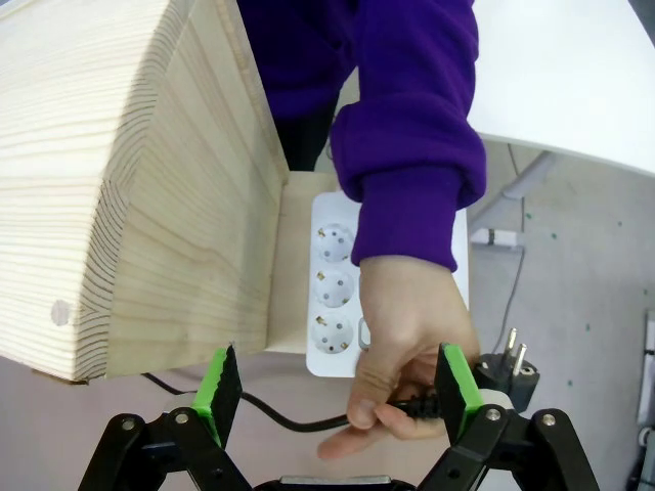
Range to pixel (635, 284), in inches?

49.6 inches

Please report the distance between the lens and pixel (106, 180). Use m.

0.101 metres

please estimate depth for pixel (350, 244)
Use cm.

34.9 centimetres

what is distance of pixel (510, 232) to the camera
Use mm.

1321 millimetres

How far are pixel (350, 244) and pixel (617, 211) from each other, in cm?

166.3 centimetres

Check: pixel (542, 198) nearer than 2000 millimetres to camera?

yes

